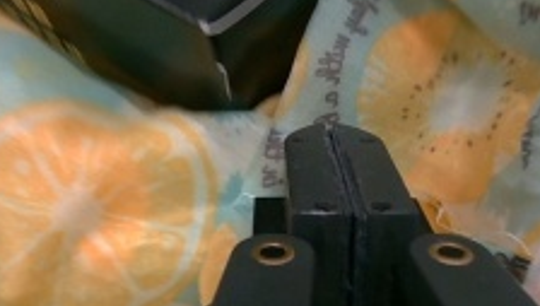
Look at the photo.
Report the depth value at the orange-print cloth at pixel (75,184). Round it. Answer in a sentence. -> The orange-print cloth at pixel (75,184) has a depth from the camera of 10 centimeters.
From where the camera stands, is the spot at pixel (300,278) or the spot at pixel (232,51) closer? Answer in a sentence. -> For the spot at pixel (300,278) versus the spot at pixel (232,51), closer to the camera is the spot at pixel (300,278).
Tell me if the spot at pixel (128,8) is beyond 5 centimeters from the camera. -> yes
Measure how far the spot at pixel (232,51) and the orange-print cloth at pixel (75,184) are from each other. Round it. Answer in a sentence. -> The actual distance between the spot at pixel (232,51) and the orange-print cloth at pixel (75,184) is close to 4 centimeters.
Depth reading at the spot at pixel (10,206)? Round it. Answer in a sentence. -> The spot at pixel (10,206) lies at roughly 10 centimeters from the camera.
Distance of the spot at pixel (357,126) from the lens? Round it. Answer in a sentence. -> From the lens, the spot at pixel (357,126) is about 10 centimeters away.
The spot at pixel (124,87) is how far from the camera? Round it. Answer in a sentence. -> The spot at pixel (124,87) sits 13 centimeters from the camera.
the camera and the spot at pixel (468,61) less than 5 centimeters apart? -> no
